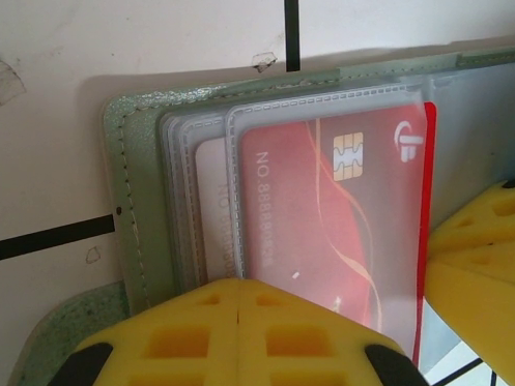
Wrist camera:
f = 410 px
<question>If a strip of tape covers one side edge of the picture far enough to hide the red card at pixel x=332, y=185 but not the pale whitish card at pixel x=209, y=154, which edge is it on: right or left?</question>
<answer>right</answer>
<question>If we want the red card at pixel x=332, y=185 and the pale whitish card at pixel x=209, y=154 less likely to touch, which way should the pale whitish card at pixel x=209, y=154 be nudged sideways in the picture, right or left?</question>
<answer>left</answer>
